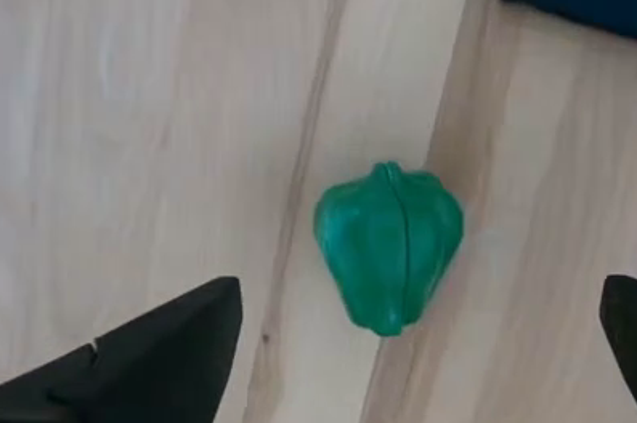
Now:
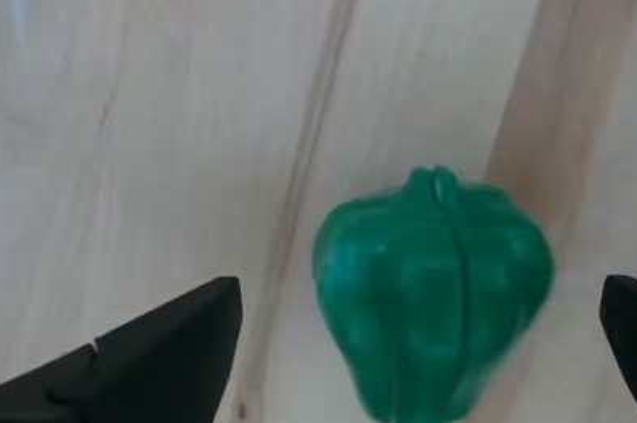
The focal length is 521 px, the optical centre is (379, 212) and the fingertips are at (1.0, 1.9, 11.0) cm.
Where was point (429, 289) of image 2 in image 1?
[385, 237]
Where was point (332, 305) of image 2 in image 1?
[328, 249]
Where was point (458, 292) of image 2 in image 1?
[403, 238]
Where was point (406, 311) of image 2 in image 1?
[373, 252]
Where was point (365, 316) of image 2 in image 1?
[348, 256]
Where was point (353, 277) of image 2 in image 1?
[340, 231]
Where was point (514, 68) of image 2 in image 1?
[440, 92]
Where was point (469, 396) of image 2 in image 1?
[419, 303]
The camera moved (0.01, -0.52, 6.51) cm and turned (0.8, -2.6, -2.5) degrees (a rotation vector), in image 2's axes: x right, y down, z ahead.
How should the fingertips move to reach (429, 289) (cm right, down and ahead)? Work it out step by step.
In image 1: (385, 237)
Lens distortion: small
Without the rotation = (385, 237) rotated by (-0.8, 2.6, 2.5) degrees = (407, 245)
Parallax in y = 245 - 289 = -44 px
Pixels from centre = 245 - 212 = 33 px
Depth = (focal length × move down - pixels from centre × move ahead) / parallax = (521 × (-0.52) - 33 × 6.51) / (-44) = (-270.92 - 214.83) / (-44) = -485.75 / (-44) = 11.0 cm
Right of the camera = (x - centre x) × depth / focal length = (429 - 379) × 11.0 / 521 = 1.1 cm
Down from the camera = (y - centre y) × depth / focal length = (289 - 212) × 11.0 / 521 = 1.6 cm
Offset = (right, down, depth) - fingertips = (1.1, 1.6, 11.0) - (1.0, 1.9, 11.0) = (0.1, -0.3, 0.0) cm
Is that point where the fingertips would close? yes
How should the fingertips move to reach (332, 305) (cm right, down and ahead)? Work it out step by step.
In image 1: (328, 249)
Lens distortion: small
Without the rotation = (328, 249) rotated by (-0.8, 2.6, 2.5) degrees = (350, 254)
Parallax in y = 254 - 305 = -51 px
Pixels from centre = 254 - 212 = 42 px
Depth = (focal length × move down - pixels from centre × move ahead) / parallax = (521 × (-0.52) - 42 × 6.51) / (-51) = (-270.92 - 273.42) / (-51) = -544.34 / (-51) = 10.7 cm
Right of the camera = (x - centre x) × depth / focal length = (332 - 379) × 10.7 / 521 = -1.0 cm
Down from the camera = (y - centre y) × depth / focal length = (305 - 212) × 10.7 / 521 = 1.9 cm
Offset = (right, down, depth) - fingertips = (-1.0, 1.9, 10.7) - (1.0, 1.9, 11.0) = (-2.0, 0.0, -0.3) cm
Is that point where the fingertips would close? yes
